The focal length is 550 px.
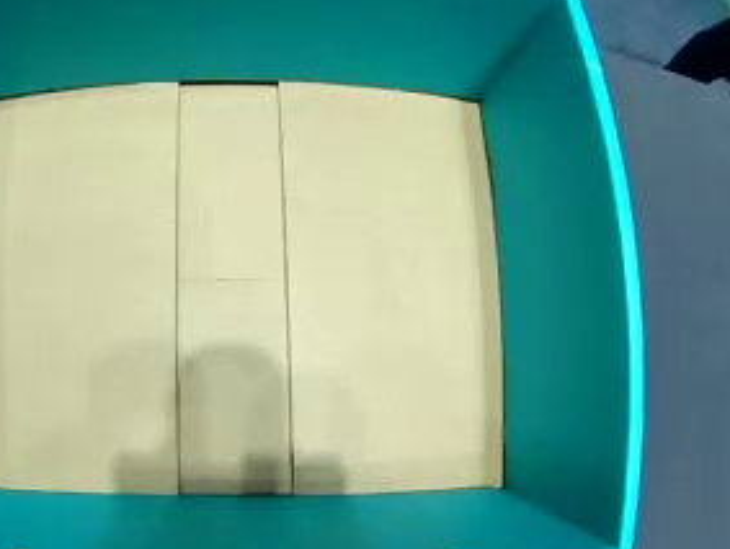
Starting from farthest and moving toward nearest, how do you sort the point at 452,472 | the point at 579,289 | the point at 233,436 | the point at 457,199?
the point at 457,199
the point at 452,472
the point at 233,436
the point at 579,289

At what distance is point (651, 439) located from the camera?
388 mm

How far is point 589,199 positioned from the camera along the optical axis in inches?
10.50

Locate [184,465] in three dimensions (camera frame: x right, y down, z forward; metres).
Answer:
(-0.107, 0.114, 0.300)

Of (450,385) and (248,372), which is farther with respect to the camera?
(450,385)

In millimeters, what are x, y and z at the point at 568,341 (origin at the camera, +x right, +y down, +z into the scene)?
(113, 33, 286)

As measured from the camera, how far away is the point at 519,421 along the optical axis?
1.089ft

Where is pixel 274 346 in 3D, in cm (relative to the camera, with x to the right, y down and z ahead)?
(-5.5, 4.4, 32.5)

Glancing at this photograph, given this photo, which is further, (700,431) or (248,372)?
(700,431)

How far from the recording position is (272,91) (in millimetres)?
351

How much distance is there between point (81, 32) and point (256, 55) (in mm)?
108

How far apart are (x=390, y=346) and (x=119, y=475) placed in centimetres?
18.7

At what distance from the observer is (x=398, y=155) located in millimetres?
364

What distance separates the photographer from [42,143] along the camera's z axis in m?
0.31

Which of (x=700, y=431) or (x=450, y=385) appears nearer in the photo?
(x=450, y=385)

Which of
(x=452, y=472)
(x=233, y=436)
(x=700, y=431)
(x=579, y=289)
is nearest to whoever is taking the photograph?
(x=579, y=289)

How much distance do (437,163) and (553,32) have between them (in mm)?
126

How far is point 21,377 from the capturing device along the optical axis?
286 mm

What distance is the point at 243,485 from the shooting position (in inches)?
12.01

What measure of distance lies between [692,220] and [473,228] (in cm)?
23.4

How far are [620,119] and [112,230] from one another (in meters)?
0.41

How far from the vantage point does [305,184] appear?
0.35 metres

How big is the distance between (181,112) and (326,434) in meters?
0.23
